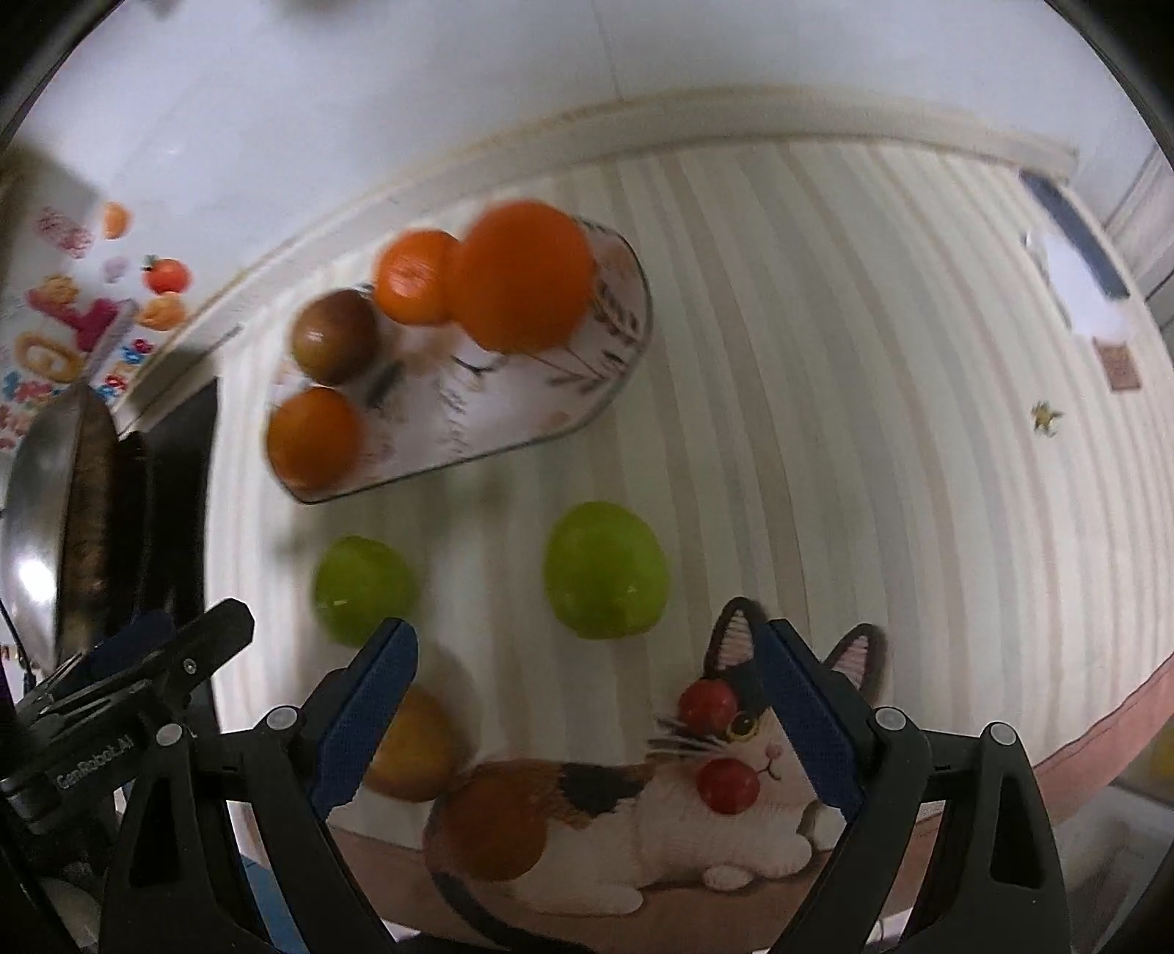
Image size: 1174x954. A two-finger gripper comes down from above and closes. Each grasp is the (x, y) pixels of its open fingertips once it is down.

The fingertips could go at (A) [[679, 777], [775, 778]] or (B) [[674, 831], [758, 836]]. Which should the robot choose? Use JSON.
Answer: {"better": "A", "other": "misses"}

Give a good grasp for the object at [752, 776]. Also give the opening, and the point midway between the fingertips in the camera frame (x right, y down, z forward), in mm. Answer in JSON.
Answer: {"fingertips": [[677, 790], [778, 768]], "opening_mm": 51, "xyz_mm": [71, 137, 183]}

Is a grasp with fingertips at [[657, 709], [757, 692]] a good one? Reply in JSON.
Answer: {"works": true}

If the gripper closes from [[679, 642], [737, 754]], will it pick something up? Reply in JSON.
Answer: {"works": false, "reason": "blocked"}

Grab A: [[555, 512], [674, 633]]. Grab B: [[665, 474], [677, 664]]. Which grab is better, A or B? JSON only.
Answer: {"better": "A", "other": "slips"}

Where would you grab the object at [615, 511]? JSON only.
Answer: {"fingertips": [[590, 656], [630, 487]]}

